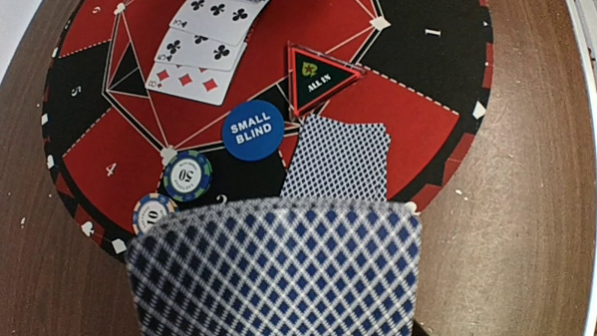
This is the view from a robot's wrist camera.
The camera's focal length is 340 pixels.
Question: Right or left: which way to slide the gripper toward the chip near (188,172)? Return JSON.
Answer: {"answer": "left"}

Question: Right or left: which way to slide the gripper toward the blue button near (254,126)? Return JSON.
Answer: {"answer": "left"}

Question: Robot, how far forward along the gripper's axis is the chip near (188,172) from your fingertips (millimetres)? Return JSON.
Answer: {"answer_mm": 151}

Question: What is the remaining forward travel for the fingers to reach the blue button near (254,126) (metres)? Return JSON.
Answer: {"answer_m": 0.170}

